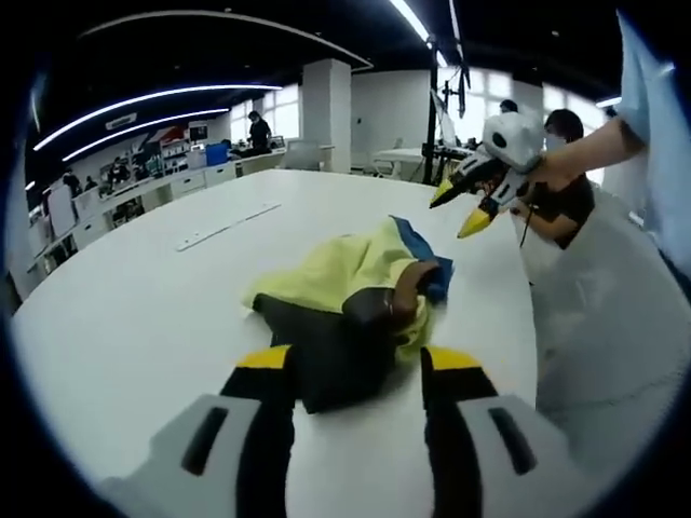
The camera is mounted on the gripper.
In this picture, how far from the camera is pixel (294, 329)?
Roughly 18.0 cm from the viewpoint.

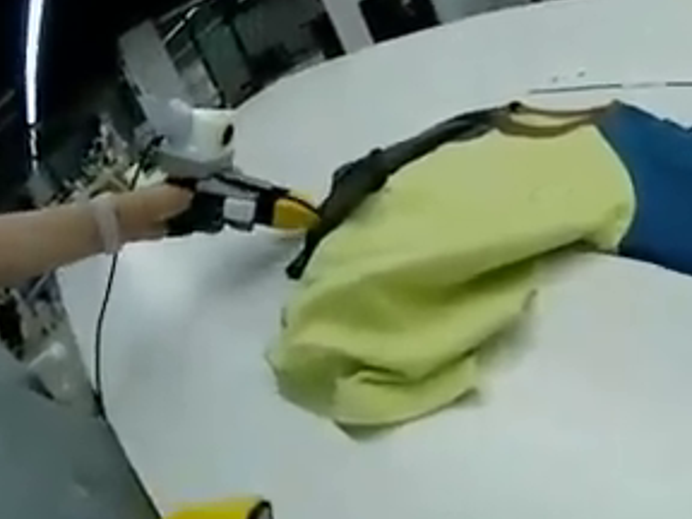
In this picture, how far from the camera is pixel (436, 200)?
Roughly 39.3 cm from the viewpoint.

